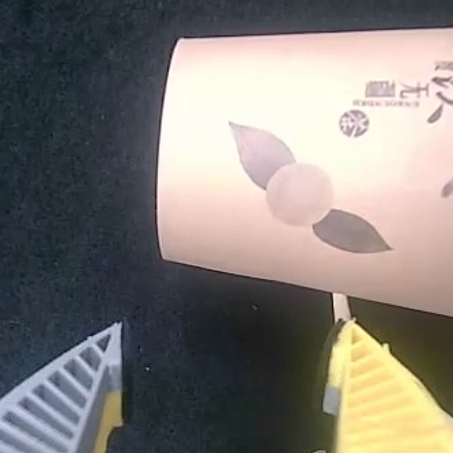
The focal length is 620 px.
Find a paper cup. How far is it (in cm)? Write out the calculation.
Pixel: (385, 169)
Endpoints: (397, 30), (397, 305)
Size in the image = 305 − 30 = 275 px
Actual size ≈ 5.6 cm
Depth = focal length × actual size ÷ size in the image = 620 × 5.6 ÷ 275 = 12.6 cm
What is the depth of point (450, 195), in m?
0.114
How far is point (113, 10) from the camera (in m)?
0.184
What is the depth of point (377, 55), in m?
0.121
